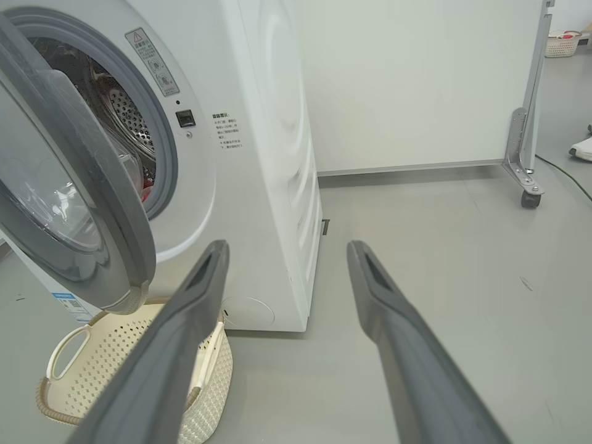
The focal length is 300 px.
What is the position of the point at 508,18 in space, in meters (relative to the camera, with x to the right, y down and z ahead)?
(0.511, -0.491, 0.773)

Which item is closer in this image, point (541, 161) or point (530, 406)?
point (530, 406)

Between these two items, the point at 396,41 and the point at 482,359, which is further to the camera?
the point at 396,41

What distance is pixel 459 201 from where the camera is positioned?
92.9 cm

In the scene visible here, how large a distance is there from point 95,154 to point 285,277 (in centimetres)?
34.2

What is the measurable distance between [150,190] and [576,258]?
2.858ft

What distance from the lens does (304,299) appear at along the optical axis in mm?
594

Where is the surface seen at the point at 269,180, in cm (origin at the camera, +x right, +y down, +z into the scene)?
(-3.9, -5.7, 42.5)

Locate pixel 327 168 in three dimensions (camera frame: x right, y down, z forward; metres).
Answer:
(0.105, -0.183, 1.063)

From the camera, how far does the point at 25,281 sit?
37.77 inches

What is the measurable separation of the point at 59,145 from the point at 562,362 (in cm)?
73.0

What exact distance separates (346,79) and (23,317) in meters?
1.168

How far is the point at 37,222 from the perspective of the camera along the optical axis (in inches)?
19.45

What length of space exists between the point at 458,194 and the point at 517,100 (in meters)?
0.285

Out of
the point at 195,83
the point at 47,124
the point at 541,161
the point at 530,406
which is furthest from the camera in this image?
the point at 541,161

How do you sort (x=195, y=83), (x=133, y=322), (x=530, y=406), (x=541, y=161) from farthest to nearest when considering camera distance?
1. (x=541, y=161)
2. (x=133, y=322)
3. (x=530, y=406)
4. (x=195, y=83)

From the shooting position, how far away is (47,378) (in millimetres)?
431

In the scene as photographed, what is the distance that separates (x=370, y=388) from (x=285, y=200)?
0.350m

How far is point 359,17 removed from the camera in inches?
32.15

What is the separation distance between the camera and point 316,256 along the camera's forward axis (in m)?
0.759

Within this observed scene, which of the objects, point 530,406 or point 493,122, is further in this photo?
point 493,122

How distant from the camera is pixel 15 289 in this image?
926 mm

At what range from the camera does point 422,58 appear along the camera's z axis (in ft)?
2.779
